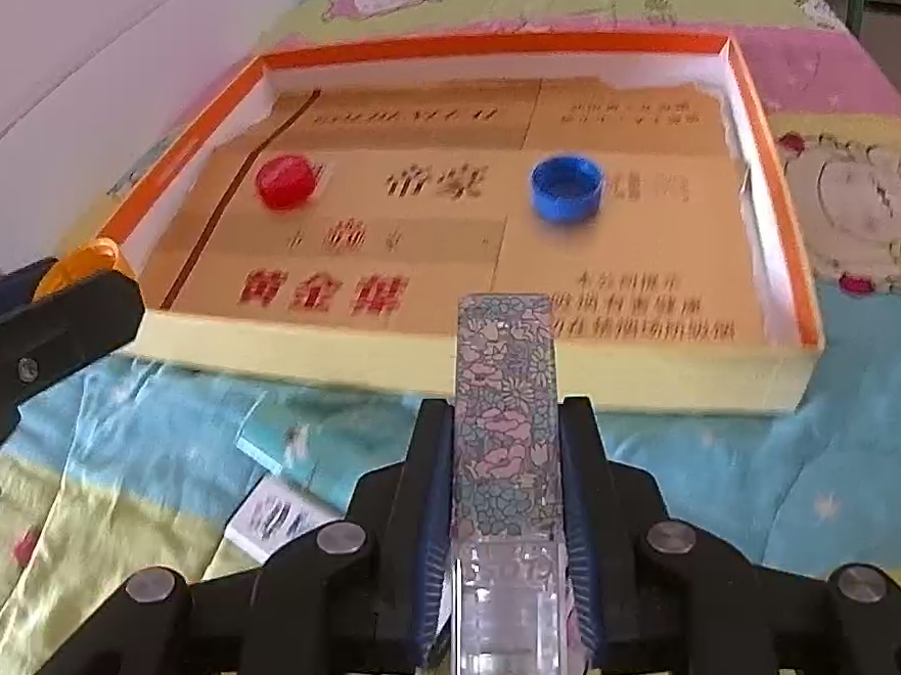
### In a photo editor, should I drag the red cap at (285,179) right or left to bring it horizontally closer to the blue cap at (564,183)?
Right

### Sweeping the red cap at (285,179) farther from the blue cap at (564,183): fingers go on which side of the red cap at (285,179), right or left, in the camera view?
Right

